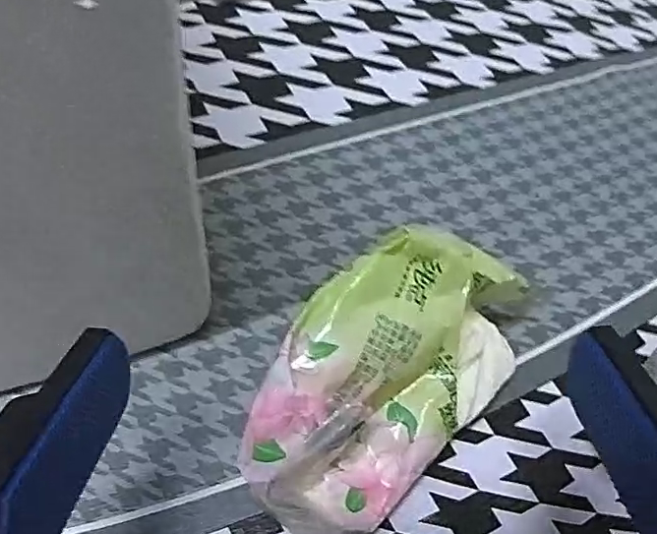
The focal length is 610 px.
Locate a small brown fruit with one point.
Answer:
There isn't a small brown fruit in this view.
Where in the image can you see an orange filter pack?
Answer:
This photo doesn't show any orange filter pack.
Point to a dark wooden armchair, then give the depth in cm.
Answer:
I don't see the dark wooden armchair anywhere in the frame.
Camera-to-surface at (x=248, y=143) range? Report lengths in cm. Answer in a sentence.
Answer:
The surface at (x=248, y=143) sits about 22 centimetres away.
